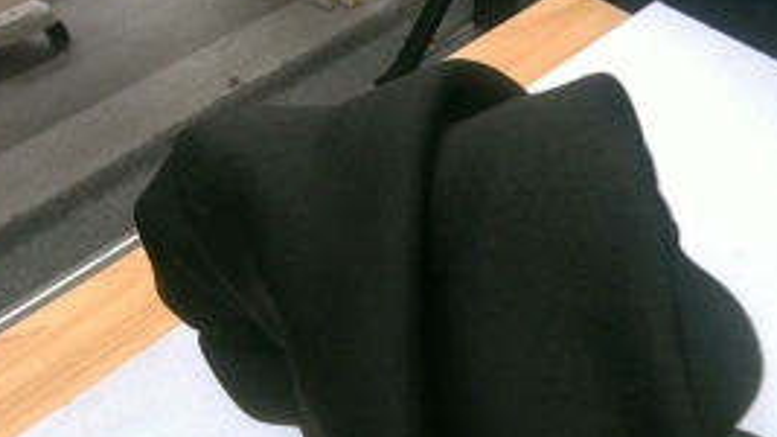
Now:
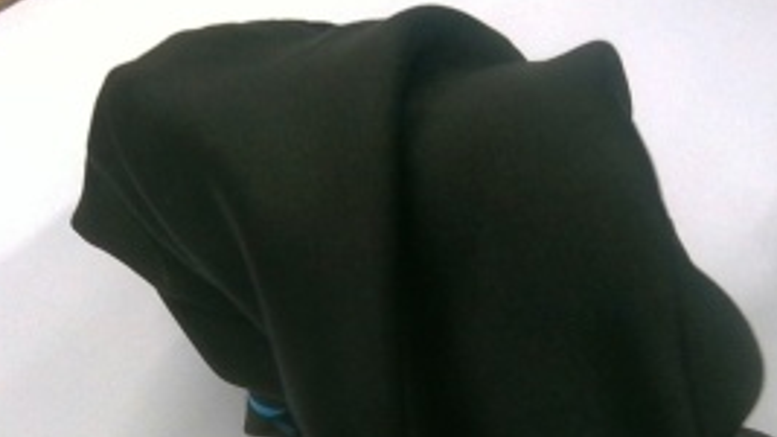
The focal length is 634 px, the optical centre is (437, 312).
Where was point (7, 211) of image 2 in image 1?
hidden
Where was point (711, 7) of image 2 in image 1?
out of view
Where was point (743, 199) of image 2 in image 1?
out of view
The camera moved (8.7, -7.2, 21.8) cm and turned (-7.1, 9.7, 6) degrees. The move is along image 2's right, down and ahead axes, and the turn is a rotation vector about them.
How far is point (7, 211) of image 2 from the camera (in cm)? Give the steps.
Match in image 1: hidden, so can't triangulate
Depth ≈ 21.2 cm
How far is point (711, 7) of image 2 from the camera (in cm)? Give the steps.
Match in image 1: out of view, so can't triangulate
Depth ≈ 29.0 cm
